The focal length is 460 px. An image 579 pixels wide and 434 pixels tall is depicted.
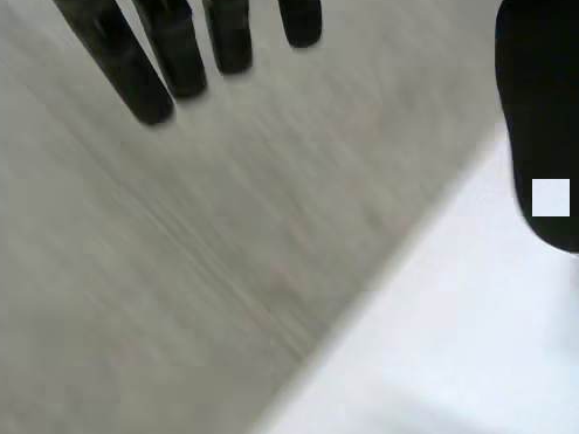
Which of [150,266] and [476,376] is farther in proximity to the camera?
[150,266]

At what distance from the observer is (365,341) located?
1.901ft

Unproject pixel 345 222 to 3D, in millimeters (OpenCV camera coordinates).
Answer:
(81, 8, 662)

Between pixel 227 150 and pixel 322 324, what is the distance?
27.0cm

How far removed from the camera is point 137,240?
1.832 feet

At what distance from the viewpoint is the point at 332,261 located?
0.650m

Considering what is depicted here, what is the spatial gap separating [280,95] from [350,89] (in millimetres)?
114

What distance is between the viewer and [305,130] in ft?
2.125

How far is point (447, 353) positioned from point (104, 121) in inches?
18.11

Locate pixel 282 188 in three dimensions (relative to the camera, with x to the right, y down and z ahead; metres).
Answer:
(-0.009, -0.039, 0.630)

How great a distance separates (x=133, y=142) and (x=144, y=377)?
28.1cm

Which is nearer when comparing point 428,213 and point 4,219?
point 4,219

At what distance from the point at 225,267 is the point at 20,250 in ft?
0.752

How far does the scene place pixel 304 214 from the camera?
0.640 m

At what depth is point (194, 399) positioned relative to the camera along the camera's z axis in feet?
1.876

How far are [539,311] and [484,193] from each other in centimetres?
28.4

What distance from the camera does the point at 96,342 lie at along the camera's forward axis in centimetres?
53.6

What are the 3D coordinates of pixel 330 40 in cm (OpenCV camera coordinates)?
(6.1, -26.3, 67.2)

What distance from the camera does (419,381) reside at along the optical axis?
44.3 cm

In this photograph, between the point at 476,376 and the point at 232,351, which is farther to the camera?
the point at 232,351

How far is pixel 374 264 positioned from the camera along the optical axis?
2.212ft
